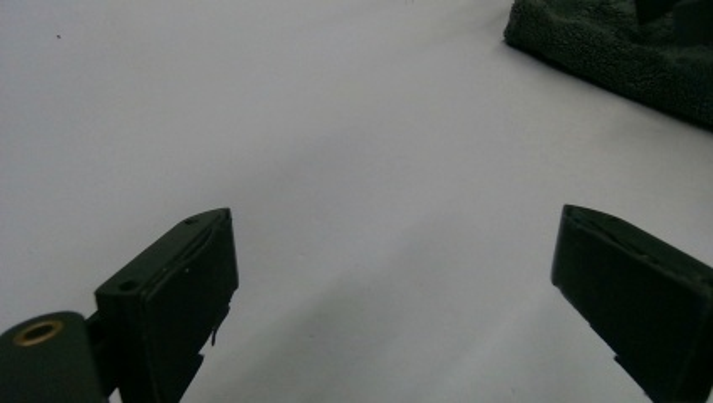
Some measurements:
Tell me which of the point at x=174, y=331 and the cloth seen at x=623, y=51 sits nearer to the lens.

The point at x=174, y=331.

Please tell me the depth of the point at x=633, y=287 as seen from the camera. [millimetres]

Approx. 69 millimetres.

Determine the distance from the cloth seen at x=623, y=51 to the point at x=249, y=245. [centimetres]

Approx. 23.5 centimetres.

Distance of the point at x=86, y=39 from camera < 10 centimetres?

No.

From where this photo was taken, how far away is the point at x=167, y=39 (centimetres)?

Approx. 23.4 centimetres.

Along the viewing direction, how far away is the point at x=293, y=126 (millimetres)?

Approx. 192 millimetres.

